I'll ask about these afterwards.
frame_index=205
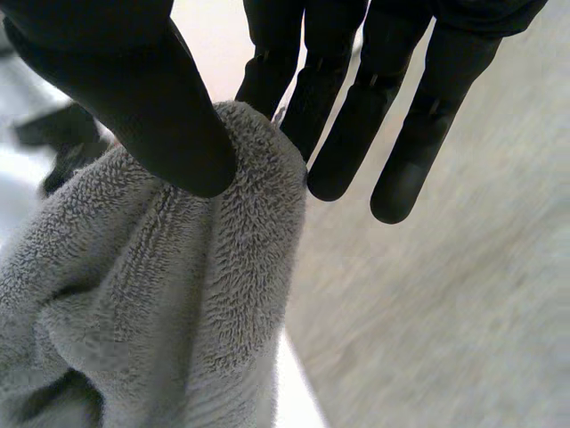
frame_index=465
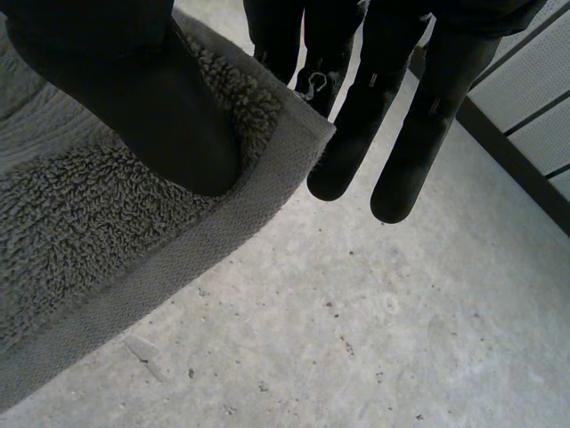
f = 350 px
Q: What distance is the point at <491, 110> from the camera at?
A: About 63.8 inches from the camera.
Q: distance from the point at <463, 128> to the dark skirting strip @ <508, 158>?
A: Looks like 9.9 inches.
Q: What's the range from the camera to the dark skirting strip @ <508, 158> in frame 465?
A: The depth is 65.8 inches.
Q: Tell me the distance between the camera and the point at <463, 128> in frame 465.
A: Its depth is about 68.0 inches.
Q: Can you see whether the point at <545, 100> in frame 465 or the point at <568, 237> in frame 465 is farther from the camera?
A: Farther: the point at <568, 237> in frame 465
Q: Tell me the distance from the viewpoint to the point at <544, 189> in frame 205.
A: That's 22.6 inches.
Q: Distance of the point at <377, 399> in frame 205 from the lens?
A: Estimated at 24.1 inches.
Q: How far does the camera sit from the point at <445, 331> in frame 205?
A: Close to 23.0 inches.
